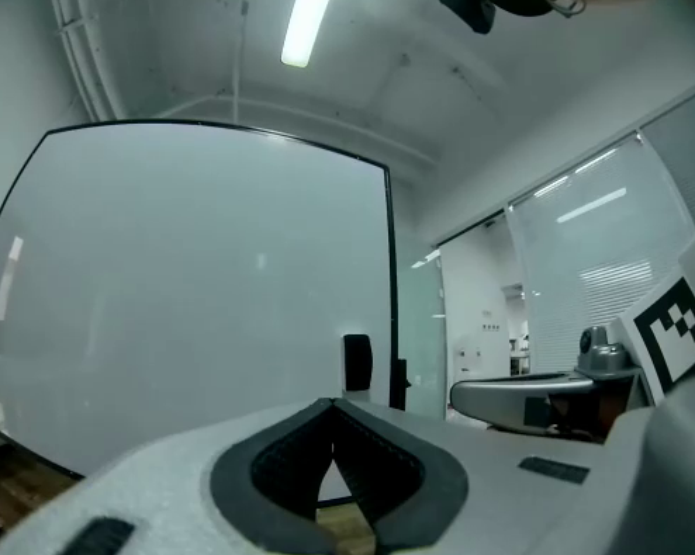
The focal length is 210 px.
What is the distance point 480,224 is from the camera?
6.471ft

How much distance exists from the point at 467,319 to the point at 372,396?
2.097 meters

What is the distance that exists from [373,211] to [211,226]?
39.2 centimetres

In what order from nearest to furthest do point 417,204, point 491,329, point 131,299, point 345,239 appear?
1. point 131,299
2. point 345,239
3. point 491,329
4. point 417,204

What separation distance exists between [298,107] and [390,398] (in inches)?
109.43

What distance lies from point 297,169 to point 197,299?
38.8cm

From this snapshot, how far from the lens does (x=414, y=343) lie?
2016 mm

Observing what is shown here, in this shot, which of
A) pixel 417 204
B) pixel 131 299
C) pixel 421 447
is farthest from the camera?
pixel 417 204

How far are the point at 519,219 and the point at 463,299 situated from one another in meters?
0.985

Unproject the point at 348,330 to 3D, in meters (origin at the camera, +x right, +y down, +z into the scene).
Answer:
(0.002, 0.111, 0.430)

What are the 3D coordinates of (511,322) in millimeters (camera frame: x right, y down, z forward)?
(1732, 438, 1928)

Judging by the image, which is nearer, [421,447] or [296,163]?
[421,447]

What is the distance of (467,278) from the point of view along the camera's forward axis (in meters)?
2.183

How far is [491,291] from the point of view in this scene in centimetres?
200.6

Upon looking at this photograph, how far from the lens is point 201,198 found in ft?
1.259

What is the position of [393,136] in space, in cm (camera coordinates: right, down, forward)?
(60.1, -180.1, 247.6)

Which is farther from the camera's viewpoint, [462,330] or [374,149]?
[374,149]

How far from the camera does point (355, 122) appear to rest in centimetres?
231.4

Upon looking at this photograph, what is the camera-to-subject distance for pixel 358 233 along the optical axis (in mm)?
514

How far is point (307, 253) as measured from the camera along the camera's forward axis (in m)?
0.444

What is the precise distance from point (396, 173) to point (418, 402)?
9.384 feet

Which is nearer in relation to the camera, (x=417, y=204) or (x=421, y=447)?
(x=421, y=447)

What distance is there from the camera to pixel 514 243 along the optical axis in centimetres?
158.3
